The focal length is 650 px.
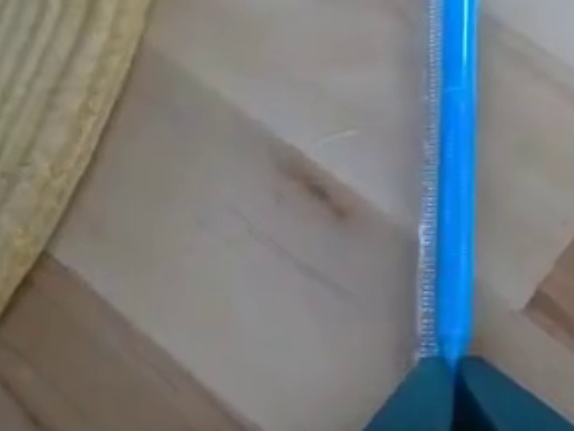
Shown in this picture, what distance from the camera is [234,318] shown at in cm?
11.5

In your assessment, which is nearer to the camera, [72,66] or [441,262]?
[441,262]

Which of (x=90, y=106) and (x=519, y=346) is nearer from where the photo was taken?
(x=519, y=346)

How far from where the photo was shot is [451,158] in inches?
4.33

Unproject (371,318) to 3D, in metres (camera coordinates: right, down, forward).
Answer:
(0.015, 0.018, 0.109)

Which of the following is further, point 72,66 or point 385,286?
point 72,66

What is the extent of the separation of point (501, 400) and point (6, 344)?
0.293 feet

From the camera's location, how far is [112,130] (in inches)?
5.14

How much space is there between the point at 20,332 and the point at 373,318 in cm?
6.4

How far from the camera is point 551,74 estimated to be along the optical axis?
0.370ft

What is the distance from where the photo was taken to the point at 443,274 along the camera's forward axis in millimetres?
106

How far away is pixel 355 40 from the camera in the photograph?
123 mm

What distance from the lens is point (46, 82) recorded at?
13.1 cm

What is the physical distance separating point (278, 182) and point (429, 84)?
0.03m

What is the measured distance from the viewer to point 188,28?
13.2 cm

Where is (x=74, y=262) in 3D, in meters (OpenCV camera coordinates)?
(-0.038, 0.009, 0.126)

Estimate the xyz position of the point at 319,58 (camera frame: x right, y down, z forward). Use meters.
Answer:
(0.007, -0.029, 0.124)

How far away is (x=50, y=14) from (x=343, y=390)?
0.09 meters

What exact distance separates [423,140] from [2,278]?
79 mm

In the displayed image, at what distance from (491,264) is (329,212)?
1.17 inches

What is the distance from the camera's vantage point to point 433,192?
0.367 ft
